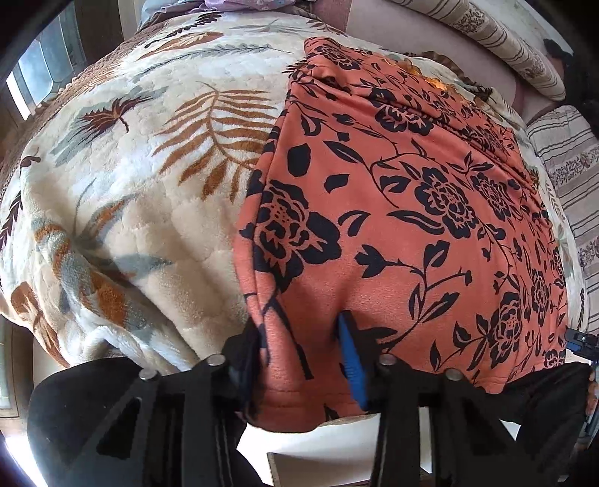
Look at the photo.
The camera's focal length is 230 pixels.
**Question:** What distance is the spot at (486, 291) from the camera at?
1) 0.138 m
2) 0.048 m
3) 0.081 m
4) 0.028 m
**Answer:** 1)

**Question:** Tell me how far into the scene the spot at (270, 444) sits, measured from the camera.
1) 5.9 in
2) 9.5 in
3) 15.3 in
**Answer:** 3)

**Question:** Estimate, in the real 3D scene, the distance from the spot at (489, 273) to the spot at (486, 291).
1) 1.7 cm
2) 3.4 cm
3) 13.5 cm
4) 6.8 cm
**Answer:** 1)

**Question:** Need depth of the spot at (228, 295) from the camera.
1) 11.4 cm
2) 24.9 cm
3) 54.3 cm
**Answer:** 1)

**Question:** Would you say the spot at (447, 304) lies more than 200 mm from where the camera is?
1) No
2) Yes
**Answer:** 1)

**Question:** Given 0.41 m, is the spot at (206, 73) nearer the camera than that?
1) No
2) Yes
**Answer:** 2)

